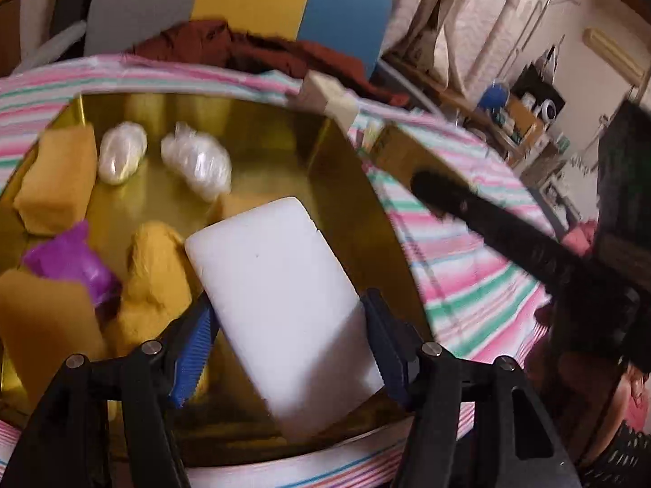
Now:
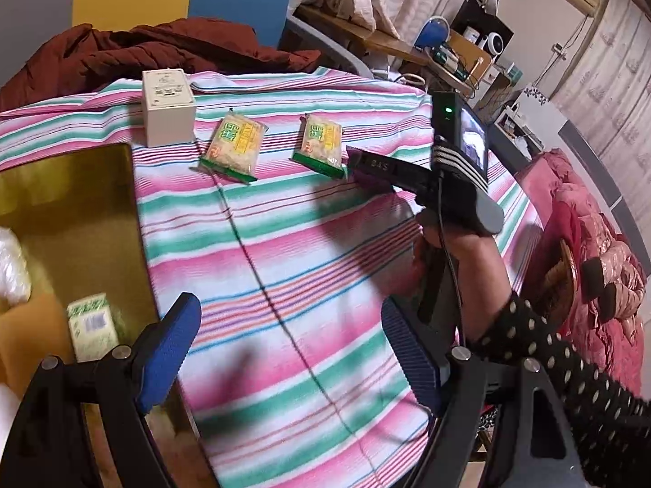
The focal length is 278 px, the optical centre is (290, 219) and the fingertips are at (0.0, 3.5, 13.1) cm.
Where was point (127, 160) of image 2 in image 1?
[329, 129]
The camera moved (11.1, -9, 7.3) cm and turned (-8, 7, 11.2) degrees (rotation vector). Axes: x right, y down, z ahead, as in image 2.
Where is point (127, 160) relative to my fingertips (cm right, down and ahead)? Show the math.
Match in image 1: (329, 129)
Lens distortion: too large to triangulate
Depth by eye ≈ 19.4 cm
Right of the camera ≈ -13.2 cm
Down from the camera ≈ -4.8 cm
Offset = (right, down, depth) - fingertips = (-13.2, -4.8, 19.4) - (0.0, 3.5, 13.1) = (-13.2, -8.3, 6.3) cm
Between the fingers? no
